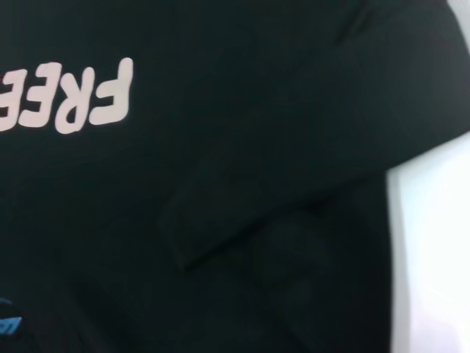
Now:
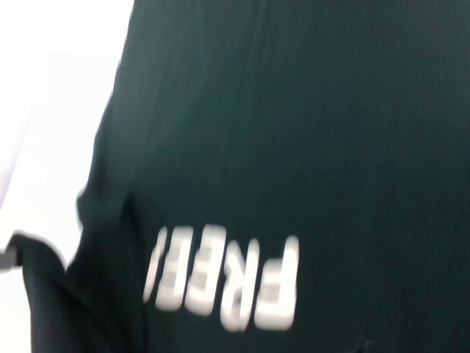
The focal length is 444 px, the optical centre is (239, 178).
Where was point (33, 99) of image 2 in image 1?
out of view
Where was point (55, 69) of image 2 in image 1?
out of view
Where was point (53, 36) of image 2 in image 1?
out of view
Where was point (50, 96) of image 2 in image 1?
out of view
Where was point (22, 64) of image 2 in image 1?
out of view
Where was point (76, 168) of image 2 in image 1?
out of view
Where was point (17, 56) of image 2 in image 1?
out of view
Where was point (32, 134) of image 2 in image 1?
out of view
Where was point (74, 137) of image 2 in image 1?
out of view
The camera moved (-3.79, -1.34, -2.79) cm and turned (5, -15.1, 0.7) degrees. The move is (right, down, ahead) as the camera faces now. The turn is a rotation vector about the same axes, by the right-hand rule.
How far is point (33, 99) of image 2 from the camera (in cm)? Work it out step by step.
In image 1: out of view, so can't triangulate
Estimated depth ≈ 80.4 cm
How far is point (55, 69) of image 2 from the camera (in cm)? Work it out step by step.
In image 1: out of view, so can't triangulate
Estimated depth ≈ 79.1 cm
